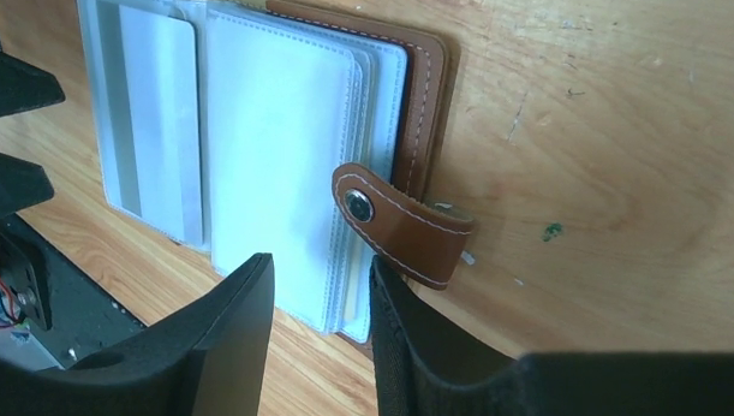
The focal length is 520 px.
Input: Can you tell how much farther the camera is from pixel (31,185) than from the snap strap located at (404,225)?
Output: 3.4 cm
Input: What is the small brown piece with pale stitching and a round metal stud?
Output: It is a strap with a snap fastener.
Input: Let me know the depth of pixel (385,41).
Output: 12.6 cm
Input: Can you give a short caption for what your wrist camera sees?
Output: Open card holder on a wooden table
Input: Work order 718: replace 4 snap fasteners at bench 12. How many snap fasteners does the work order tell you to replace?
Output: The work order says to replace 4 snap fasteners.
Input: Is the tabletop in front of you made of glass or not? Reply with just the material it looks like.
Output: Wood
